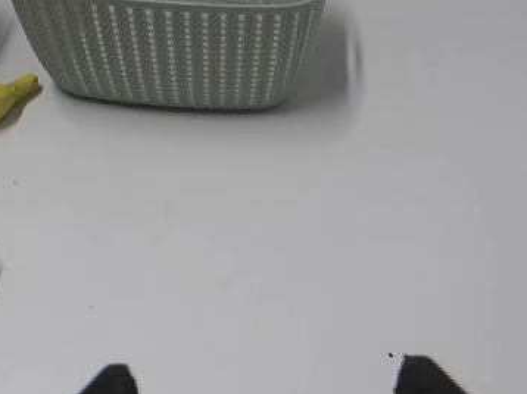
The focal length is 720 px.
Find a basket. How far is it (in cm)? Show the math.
Position in the image: (150, 22)
Edge pixels: (22, 25), (317, 25)
Span in pixels = 317 − 22 = 295 px
Physical span ≈ 18.2 cm
Depth = focal length × physical span ÷ span in pixels = 720 × 18.2 ÷ 295 = 44.4 cm
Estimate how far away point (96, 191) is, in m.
0.45
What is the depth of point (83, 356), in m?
0.37
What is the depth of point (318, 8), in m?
0.44
